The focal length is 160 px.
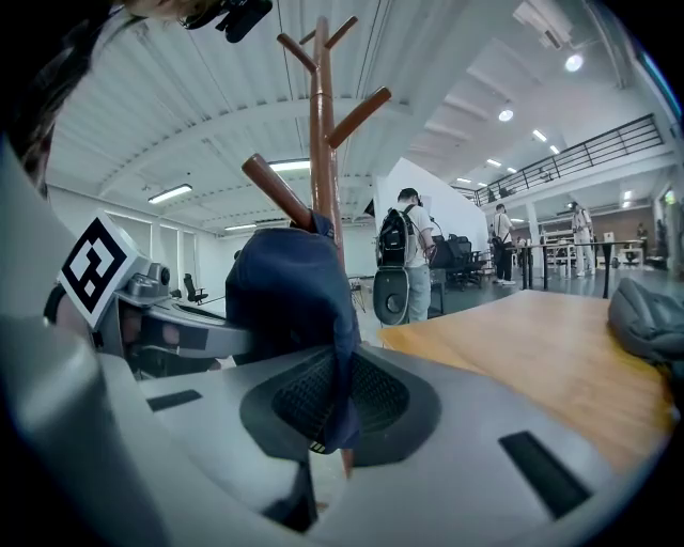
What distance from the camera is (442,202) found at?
353.8 centimetres

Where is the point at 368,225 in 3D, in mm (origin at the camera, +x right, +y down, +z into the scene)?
(872, -1543, 5586)

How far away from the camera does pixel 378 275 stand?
1.442m

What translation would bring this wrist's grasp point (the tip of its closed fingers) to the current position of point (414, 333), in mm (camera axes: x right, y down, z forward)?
(253, 173, 409)

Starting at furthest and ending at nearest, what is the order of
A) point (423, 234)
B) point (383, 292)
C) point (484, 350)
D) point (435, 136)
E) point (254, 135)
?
1. point (435, 136)
2. point (254, 135)
3. point (383, 292)
4. point (423, 234)
5. point (484, 350)

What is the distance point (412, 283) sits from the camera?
1296 mm

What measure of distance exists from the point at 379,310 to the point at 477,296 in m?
2.281

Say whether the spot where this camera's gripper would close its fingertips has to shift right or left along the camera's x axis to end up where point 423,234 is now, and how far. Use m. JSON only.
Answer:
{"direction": "right", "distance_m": 0.667}

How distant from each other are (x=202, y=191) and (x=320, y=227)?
4.704 meters

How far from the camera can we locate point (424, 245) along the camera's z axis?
125.3 cm

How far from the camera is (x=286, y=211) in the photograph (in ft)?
0.446

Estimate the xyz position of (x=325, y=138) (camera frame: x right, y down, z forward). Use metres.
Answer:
(-0.021, -0.155, 0.159)

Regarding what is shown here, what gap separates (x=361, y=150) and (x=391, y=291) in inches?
97.94

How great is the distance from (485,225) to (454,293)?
10.854 ft

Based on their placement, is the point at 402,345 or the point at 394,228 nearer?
the point at 402,345

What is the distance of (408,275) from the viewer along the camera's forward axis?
1.304 m

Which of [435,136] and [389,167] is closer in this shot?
[389,167]

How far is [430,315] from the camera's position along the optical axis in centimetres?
164.5

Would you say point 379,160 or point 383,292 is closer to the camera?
point 383,292

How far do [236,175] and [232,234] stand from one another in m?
3.400

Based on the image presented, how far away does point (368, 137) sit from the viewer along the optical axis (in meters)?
2.095

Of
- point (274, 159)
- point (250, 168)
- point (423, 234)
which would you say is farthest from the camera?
point (274, 159)

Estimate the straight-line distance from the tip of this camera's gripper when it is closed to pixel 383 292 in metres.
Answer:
1.363

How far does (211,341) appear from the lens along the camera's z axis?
0.094 metres

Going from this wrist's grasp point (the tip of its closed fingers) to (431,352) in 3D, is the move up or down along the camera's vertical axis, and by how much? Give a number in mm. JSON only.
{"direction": "down", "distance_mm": 181}

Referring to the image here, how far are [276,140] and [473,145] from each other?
7041mm

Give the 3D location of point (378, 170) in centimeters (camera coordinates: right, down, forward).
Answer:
(70.3, -197.6, 288.9)
